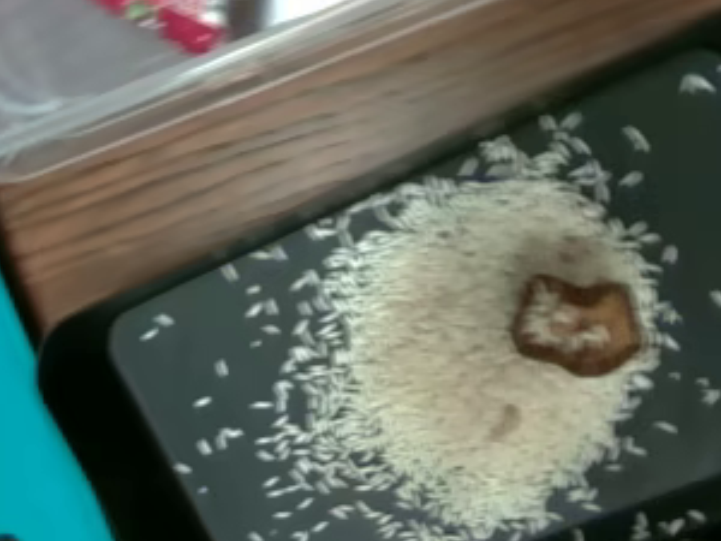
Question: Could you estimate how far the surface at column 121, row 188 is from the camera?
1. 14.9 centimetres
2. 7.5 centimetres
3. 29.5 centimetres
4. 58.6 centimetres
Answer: 3

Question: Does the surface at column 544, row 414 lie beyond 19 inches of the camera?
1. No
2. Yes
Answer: 1

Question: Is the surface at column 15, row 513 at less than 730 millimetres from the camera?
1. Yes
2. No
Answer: 1

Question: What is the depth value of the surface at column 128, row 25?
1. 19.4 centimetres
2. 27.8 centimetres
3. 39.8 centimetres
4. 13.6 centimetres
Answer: 2

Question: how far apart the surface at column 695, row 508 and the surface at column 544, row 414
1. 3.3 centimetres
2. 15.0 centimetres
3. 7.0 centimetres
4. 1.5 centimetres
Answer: 3

